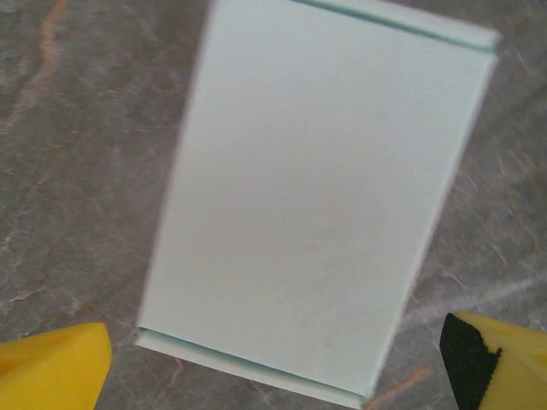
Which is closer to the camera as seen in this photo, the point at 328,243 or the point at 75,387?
the point at 75,387

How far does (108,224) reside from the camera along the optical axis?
0.597 ft

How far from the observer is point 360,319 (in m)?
0.13

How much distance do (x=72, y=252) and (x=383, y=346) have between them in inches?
6.58

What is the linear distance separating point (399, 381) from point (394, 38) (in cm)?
16.8

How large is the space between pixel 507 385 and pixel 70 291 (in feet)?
0.67

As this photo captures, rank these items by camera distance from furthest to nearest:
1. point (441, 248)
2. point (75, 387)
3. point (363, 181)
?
point (441, 248) → point (363, 181) → point (75, 387)

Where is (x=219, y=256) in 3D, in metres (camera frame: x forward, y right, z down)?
(0.134, -0.020, 0.020)

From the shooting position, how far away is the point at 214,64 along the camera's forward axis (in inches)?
4.87

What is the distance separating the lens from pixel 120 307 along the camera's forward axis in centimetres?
18.9

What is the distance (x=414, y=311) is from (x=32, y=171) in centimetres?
21.8

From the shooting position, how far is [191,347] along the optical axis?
0.14m

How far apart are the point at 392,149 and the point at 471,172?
0.216 feet

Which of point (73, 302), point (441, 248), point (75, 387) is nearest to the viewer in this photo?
point (75, 387)

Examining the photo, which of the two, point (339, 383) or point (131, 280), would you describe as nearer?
point (339, 383)

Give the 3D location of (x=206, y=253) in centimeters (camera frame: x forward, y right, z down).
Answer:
(13.4, -2.5, 1.9)

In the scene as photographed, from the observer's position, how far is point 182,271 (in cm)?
13.7

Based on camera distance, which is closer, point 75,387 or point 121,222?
point 75,387

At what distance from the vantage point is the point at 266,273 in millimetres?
133

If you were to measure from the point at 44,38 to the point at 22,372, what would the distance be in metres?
0.17

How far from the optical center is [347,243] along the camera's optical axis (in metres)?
0.13

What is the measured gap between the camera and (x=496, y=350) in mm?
69

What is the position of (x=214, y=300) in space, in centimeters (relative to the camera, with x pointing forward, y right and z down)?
(13.7, -2.3, 3.9)
